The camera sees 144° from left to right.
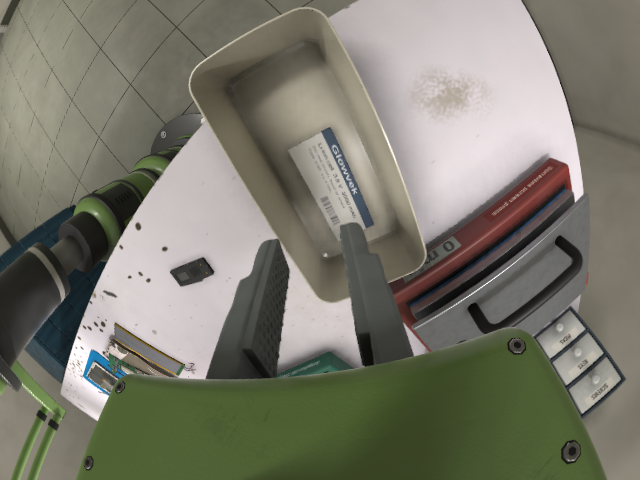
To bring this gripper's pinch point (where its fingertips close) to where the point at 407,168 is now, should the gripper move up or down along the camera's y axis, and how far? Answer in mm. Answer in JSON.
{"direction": "up", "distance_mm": 57}

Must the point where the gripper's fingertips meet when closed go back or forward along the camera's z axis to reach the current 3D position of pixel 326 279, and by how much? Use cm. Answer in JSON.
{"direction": "forward", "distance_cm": 5.9}

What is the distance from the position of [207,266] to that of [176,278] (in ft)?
0.147

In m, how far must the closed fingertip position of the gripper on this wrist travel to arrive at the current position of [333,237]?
0.077

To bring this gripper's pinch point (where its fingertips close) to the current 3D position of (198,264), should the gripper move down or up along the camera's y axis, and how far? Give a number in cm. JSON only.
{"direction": "down", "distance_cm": 2.6}

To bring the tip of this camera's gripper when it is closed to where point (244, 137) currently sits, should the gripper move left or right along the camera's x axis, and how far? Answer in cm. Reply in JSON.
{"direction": "left", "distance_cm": 4.9}

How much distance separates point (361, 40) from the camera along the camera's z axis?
0.145 m

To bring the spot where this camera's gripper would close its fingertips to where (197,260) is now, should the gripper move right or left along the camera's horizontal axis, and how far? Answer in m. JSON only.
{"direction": "left", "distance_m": 0.116}

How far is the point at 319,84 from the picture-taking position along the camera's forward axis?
161mm

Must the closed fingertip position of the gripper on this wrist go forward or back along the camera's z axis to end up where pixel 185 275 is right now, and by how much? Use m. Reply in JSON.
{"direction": "forward", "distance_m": 0.091}

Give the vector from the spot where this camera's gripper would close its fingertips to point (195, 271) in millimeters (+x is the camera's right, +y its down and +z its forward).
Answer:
(-122, 33, 89)

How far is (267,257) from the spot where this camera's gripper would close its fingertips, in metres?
0.038

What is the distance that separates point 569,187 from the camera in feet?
0.532

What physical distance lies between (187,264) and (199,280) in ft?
0.070

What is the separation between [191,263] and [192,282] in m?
0.025

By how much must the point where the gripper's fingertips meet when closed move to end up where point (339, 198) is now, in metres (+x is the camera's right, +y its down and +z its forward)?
(0.019, -0.031, 0.054)

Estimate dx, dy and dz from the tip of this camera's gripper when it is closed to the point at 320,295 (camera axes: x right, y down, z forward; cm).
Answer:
(0.4, 4.2, 3.9)

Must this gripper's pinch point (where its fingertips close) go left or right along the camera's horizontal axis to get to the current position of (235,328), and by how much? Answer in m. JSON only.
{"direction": "left", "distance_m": 0.024}

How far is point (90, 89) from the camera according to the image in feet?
2.236

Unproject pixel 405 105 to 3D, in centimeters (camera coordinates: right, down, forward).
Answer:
(6.5, -10.3, 16.9)
